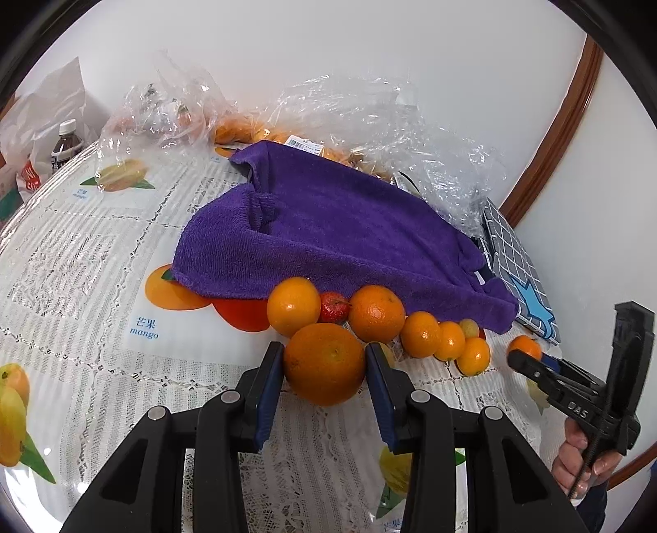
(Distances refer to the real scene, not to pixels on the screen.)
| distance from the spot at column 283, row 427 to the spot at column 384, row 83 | 0.431 m. |
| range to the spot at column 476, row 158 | 0.297 m. |
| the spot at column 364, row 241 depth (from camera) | 0.259 m. |
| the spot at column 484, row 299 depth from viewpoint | 0.225 m. |
